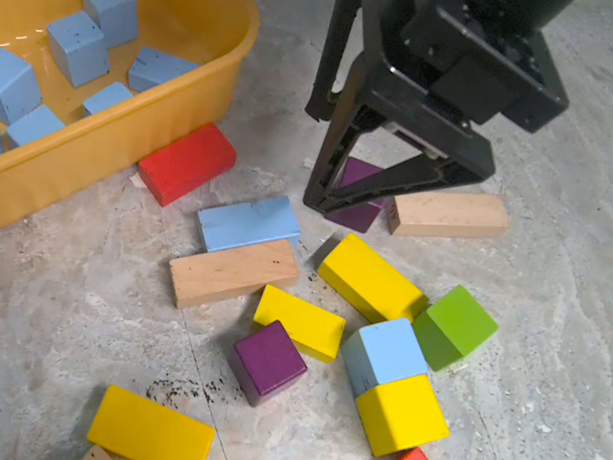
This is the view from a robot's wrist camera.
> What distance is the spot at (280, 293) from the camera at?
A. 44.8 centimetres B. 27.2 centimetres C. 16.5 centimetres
B
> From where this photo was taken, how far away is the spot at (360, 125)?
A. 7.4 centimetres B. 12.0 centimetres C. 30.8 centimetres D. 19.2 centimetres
D
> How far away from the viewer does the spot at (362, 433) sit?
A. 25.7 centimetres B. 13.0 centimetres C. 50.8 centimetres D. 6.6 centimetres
A
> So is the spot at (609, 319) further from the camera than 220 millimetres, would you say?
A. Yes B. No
A
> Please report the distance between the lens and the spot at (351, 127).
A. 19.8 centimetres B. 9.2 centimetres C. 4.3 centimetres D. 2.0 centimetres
A
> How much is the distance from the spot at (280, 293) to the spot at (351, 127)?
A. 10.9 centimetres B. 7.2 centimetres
A
